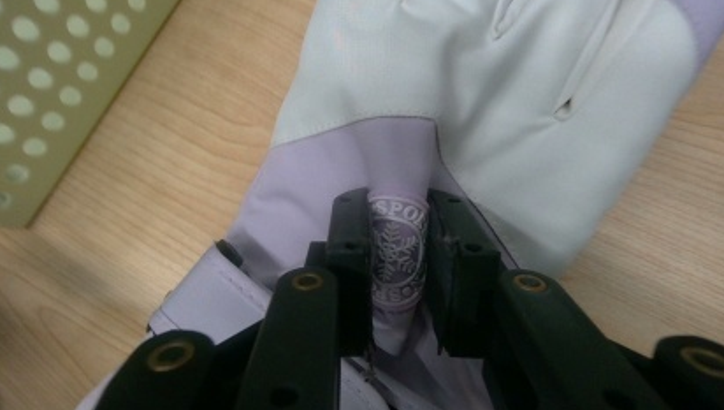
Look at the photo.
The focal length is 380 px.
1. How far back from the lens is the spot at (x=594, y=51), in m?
0.143 metres
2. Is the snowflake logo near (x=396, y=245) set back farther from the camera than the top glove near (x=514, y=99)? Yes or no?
No
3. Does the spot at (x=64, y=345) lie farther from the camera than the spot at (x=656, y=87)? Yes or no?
Yes
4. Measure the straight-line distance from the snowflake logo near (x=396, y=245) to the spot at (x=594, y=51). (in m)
0.113 metres
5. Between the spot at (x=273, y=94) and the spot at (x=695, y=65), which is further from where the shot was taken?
The spot at (x=273, y=94)
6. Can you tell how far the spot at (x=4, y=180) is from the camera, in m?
0.177 metres
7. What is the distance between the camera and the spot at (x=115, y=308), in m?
0.179 metres
